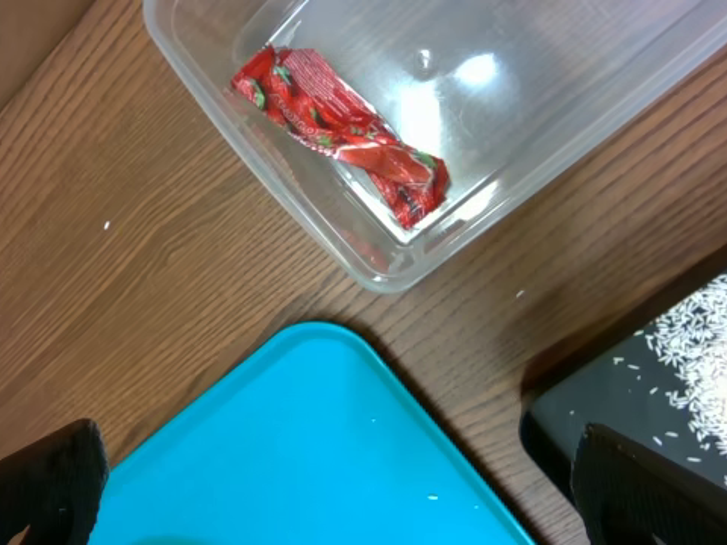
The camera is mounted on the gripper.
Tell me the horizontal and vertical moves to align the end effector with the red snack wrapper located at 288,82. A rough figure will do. 28 mm left; 53 mm up
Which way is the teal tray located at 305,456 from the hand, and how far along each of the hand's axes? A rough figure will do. 24 mm left; 198 mm down; 195 mm forward
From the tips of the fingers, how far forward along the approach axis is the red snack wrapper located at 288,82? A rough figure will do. ~220 mm
